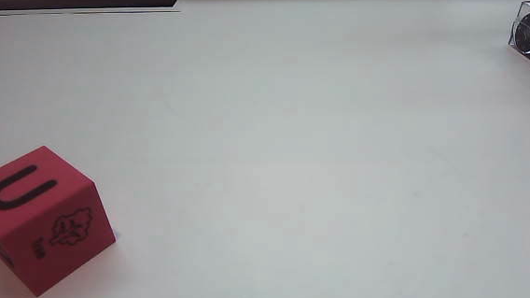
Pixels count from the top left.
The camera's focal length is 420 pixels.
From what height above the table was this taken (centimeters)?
The lens's height over the table is 20.1 cm.
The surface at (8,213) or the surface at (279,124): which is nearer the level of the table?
The one that's lower is the surface at (279,124).
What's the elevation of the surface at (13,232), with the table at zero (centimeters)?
The surface at (13,232) is 4.9 cm above the table.
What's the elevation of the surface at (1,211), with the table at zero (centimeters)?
The surface at (1,211) is 5.2 cm above the table.
